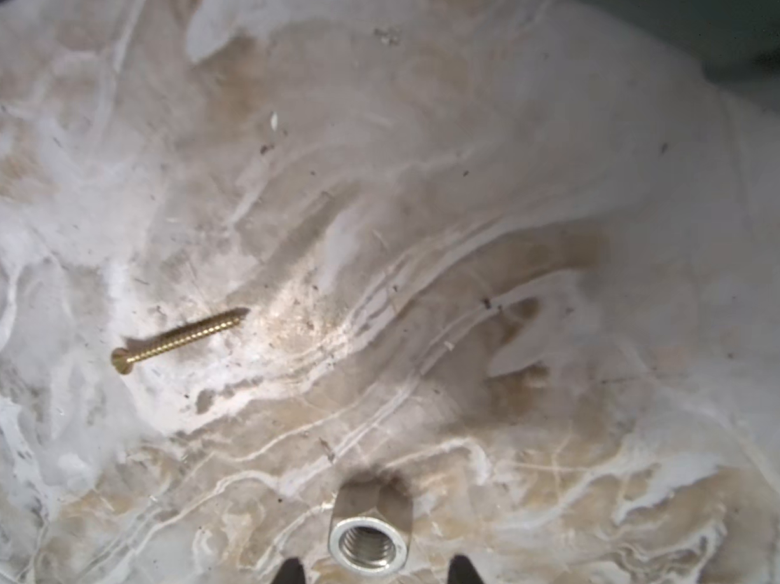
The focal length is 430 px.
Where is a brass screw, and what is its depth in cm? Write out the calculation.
Position in the image: (177, 343)
Edges: (112, 365), (242, 308)
Size in pixels = √((242 − 112)² + (365 − 308)²) = 142 px
True size ≈ 4.0 cm
Distance = focal length × true size / size in pixels = 430 × 4.0 / 142 = 12.1 cm
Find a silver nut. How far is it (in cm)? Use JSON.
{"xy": [368, 544], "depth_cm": 12.7}
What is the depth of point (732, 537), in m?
0.120
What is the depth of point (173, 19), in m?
0.085
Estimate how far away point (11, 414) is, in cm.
13.8
